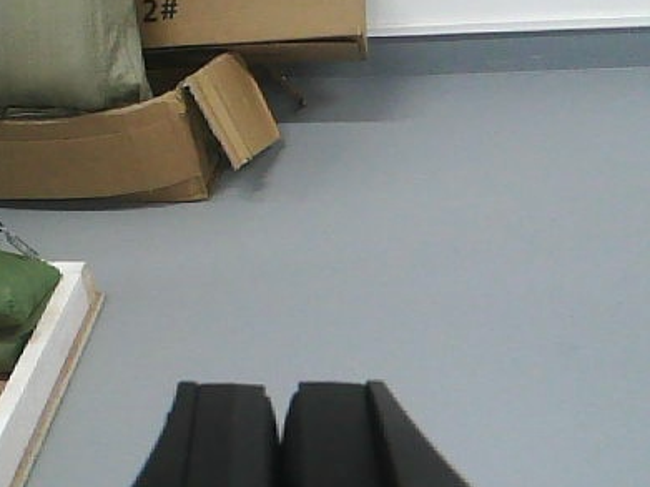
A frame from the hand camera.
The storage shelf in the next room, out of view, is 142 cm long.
Operator: How far is the point at (620, 206) from where the picture was taken?
Robot: 1.65m.
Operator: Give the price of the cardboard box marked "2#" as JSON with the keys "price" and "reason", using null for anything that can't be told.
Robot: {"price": null, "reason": "The photo doesn't show what the box cost, so I can't tell."}
Operator: Depth of the white-edged board at (24, 409) from the viewer?
Robot: 1.24m.
Operator: How far off is the point at (625, 273) from whoever took this picture?
Robot: 1.50m.
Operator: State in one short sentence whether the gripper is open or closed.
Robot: The gripper looks nearly closed, with only a narrow gap between its fingers.
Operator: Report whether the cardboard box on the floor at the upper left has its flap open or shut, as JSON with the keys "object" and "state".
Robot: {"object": "cardboard box", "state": "open"}
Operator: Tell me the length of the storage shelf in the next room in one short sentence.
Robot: The storage shelf in the next room is 142 cm long.
